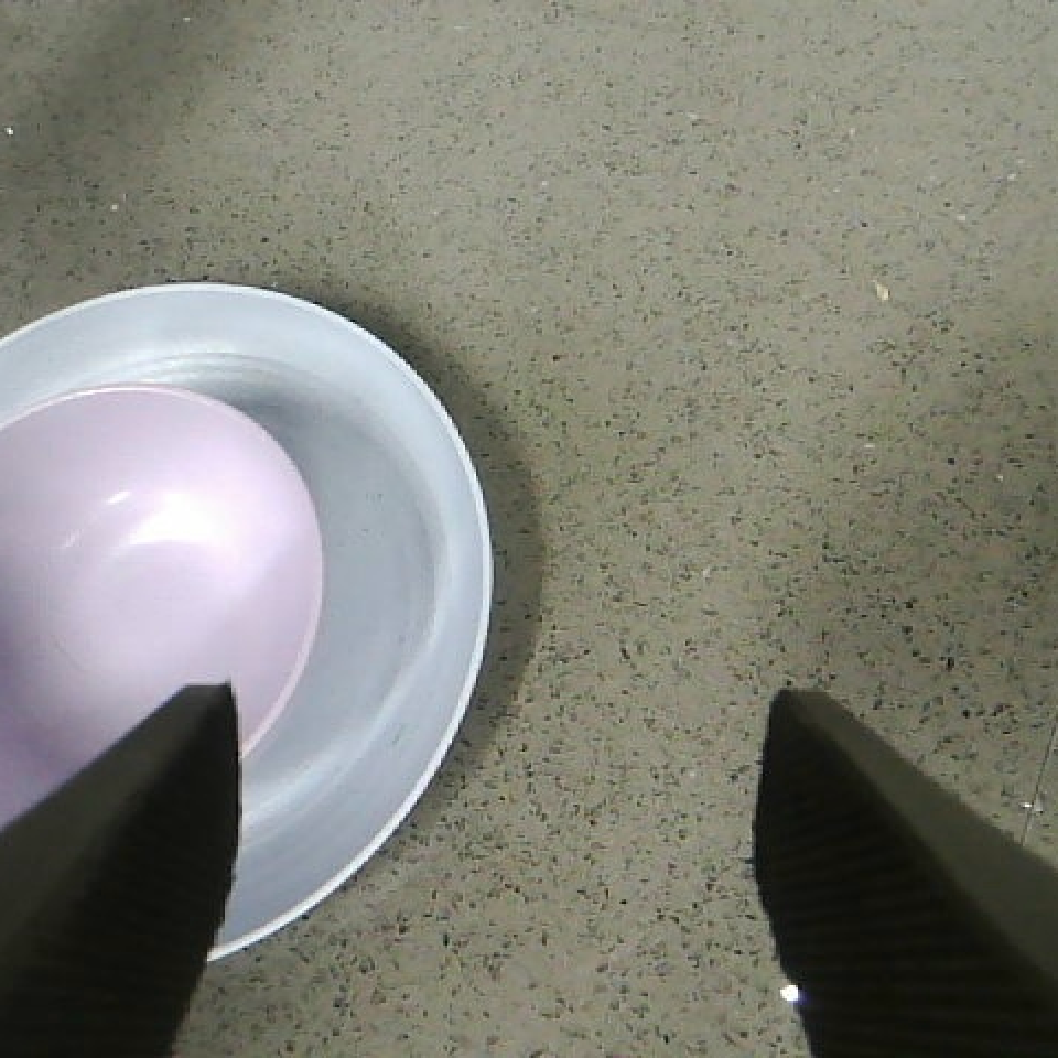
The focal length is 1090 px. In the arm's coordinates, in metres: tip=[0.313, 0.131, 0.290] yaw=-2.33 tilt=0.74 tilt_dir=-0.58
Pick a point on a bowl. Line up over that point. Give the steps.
Bowl: at (113, 549)
Where the gripper would land: (602, 859)
Error right in the picture ≈ -0.162 m
Error up in the picture ≈ 0.098 m
Picture right, in the arm's axes = (cos(yaw), sin(yaw)) = (cos(-2.33), sin(-2.33)) = (-0.688, -0.725)
Picture up, in the arm's axes = (-sin(yaw), cos(yaw)) = (0.725, -0.688)
Move = error right × picture right + error up × picture up = -0.162 × (-0.688, -0.725) + 0.098 × (0.725, -0.688) = (0.183, 0.050) m
Target = tip + move = (0.313, 0.131) + (0.183, 0.050) = (0.496, 0.181) m
Distance to move = √(0.183² + 0.050²) = 0.190 m
Lined up already (within 0.02 m)? 0.190 ≥ 0.02, so no
